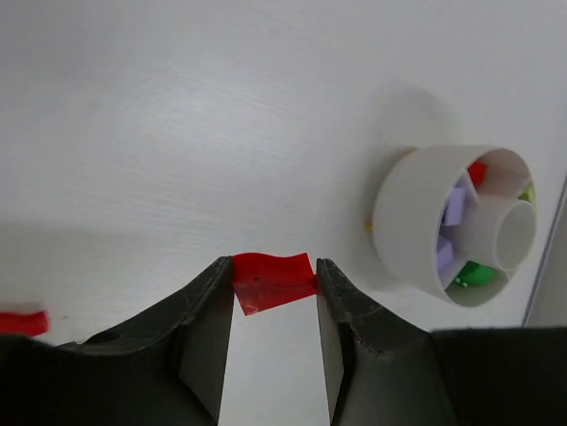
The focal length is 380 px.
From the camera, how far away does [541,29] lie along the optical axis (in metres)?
0.472

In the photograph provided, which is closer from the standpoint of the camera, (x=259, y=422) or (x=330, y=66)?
(x=330, y=66)

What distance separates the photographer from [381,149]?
37.8 centimetres

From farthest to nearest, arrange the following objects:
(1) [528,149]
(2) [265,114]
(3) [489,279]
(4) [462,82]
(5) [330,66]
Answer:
1. (1) [528,149]
2. (4) [462,82]
3. (3) [489,279]
4. (5) [330,66]
5. (2) [265,114]

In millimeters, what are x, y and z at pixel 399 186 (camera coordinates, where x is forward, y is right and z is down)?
(334, 103, -23)

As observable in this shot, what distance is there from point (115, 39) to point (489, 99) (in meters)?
0.407

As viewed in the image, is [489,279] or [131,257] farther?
[489,279]

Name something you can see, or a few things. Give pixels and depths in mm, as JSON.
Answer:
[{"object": "small red lego", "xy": [271, 281], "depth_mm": 141}]

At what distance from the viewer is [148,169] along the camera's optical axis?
0.274m

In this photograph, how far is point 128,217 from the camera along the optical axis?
10.74 inches

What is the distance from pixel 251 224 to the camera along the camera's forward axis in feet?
1.057

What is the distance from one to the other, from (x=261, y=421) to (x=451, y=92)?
0.399 m

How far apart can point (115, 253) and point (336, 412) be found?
231mm

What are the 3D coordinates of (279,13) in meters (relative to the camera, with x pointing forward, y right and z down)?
(0.301, -0.003, -0.157)

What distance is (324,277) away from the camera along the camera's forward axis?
118mm

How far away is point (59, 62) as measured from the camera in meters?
0.237

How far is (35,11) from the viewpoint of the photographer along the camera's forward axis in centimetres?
22.7

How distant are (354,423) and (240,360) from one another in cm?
29.5
